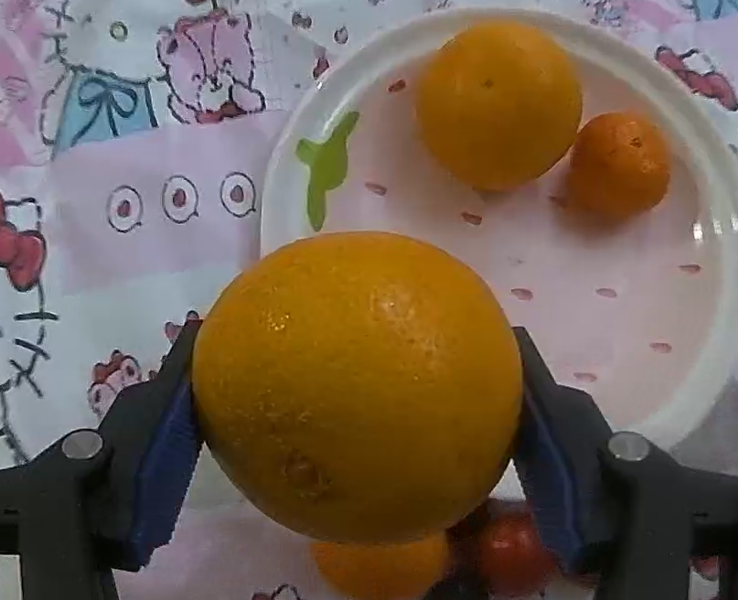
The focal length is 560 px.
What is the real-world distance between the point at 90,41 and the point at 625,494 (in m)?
0.26

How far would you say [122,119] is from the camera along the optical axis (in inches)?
8.29

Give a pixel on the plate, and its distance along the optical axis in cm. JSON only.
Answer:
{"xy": [728, 301], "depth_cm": 19.4}

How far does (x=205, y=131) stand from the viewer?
21.5cm

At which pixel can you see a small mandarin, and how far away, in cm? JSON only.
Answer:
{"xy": [618, 165], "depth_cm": 19.8}

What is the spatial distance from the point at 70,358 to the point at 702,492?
0.660ft

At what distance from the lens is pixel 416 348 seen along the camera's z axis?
0.285 ft

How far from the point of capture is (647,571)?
0.06m

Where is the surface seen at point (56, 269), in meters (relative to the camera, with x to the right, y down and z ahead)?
(-0.123, -0.008, 0.198)

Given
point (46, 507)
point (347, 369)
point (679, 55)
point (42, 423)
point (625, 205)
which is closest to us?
point (46, 507)

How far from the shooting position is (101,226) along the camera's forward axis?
0.20m

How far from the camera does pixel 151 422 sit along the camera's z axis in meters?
0.09

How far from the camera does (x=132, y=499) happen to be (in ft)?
0.23

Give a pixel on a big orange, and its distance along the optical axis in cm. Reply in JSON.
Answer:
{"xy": [497, 103], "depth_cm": 18.6}

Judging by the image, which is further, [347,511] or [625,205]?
[625,205]

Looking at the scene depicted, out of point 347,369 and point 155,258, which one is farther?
point 155,258

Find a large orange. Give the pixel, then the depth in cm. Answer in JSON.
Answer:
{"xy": [358, 388], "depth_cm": 8.5}

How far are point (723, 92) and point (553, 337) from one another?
0.496 ft

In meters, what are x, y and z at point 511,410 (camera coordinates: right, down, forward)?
(0.025, 0.020, 0.095)

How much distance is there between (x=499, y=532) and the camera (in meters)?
0.18

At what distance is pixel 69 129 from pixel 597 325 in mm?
235
